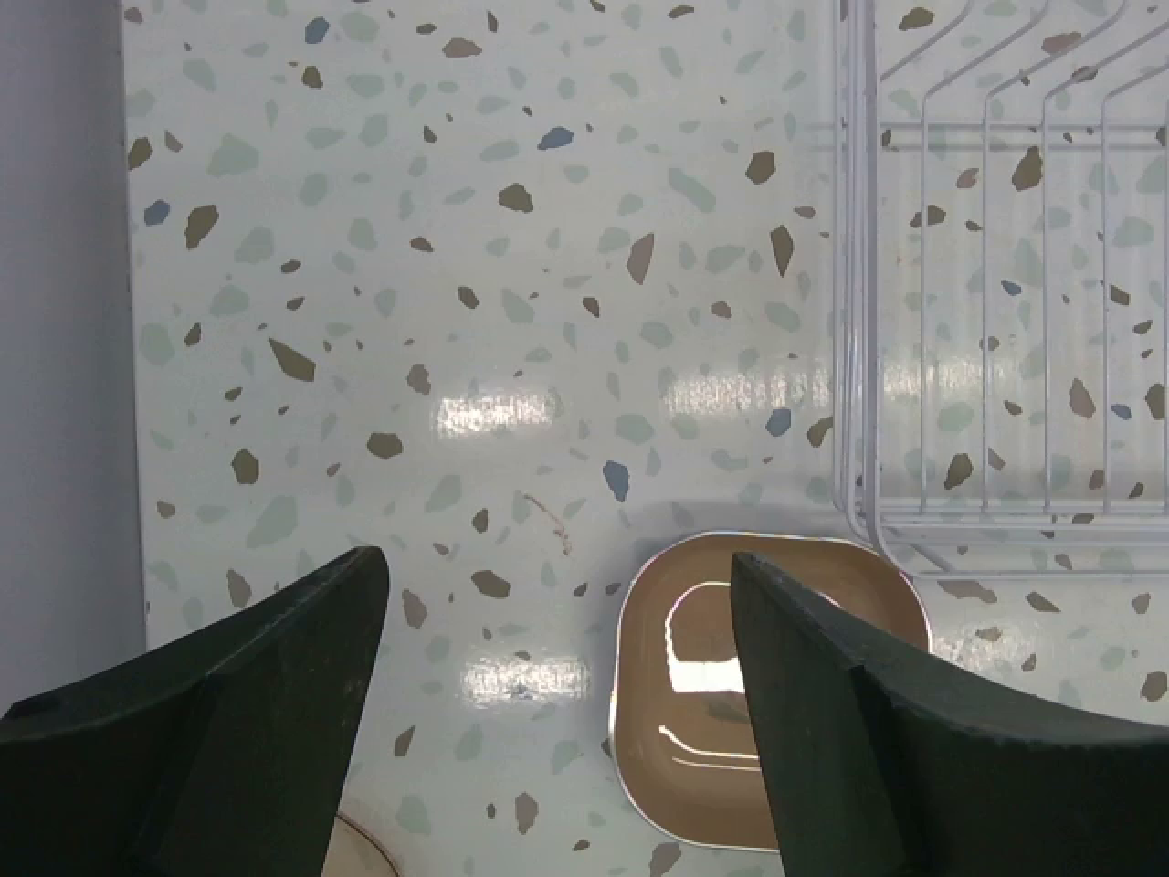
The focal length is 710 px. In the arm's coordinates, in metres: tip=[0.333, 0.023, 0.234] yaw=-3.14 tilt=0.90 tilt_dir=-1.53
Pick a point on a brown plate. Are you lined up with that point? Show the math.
Brown plate: at (684, 744)
Where the gripper would land if it went straight down: (596, 517)
Gap right in the image ≈ 0.045 m
Gap up in the image ≈ -0.112 m
Image right, in the arm's axes = (cos(yaw), sin(yaw)) = (cos(-3.14), sin(-3.14)) = (-1.000, -0.002)
Image up, in the arm's axes = (-sin(yaw), cos(yaw)) = (0.002, -1.000)
Move = gap right · image right + gap up · image up = 0.045 · (-1.000, -0.002) + (-0.112) · (0.002, -1.000) = (-0.045, 0.112) m
New position = tip + move = (0.333, 0.023) + (-0.045, 0.112) = (0.288, 0.135) m
Length of the move = √((-0.045)² + 0.112²) = 0.121 m
Lined up (within 0.02 m)? 0.121 ≥ 0.02, so no
